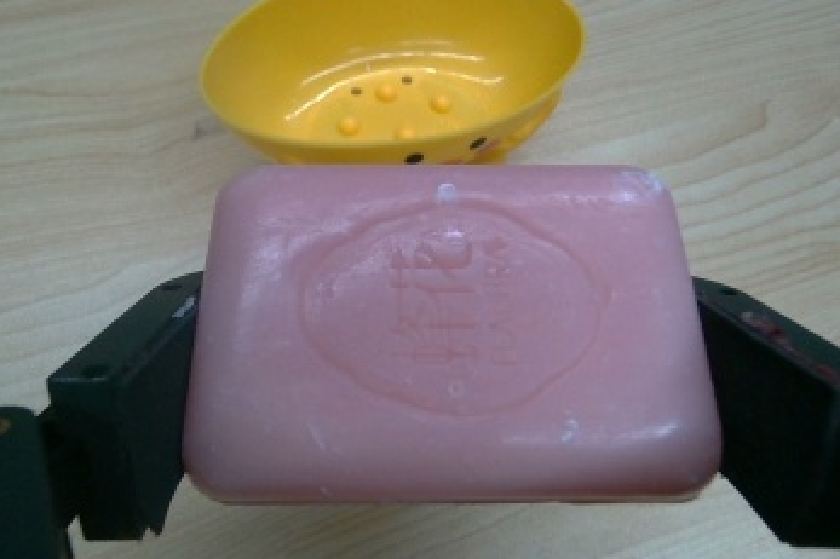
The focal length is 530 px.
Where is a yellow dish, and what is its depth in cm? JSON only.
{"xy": [371, 68], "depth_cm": 20.6}
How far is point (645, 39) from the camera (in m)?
0.258
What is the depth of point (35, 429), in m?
0.061
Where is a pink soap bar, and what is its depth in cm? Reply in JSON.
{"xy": [449, 344], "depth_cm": 7.5}
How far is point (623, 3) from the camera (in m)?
0.268
